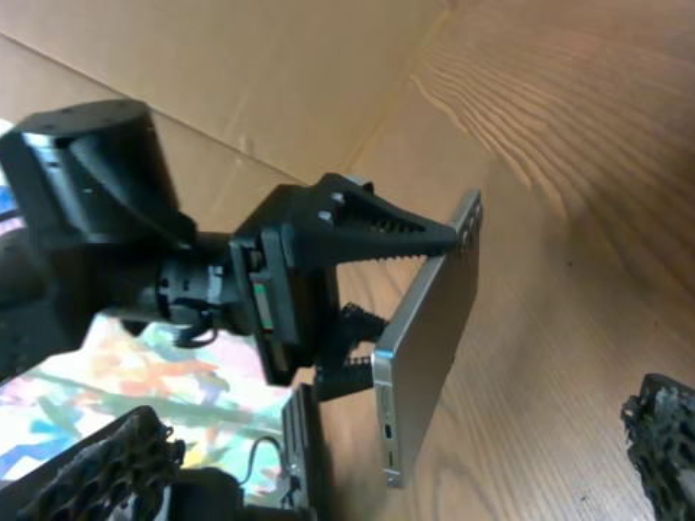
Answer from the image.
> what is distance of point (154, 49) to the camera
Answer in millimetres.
Approx. 731 millimetres
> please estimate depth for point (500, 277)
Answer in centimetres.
Approx. 40.5 centimetres
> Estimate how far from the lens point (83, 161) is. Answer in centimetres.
Approx. 22.4 centimetres
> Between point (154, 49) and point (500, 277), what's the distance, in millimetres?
Approx. 633 millimetres
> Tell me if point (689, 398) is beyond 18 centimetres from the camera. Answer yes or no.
No
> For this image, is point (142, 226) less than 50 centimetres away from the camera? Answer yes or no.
Yes
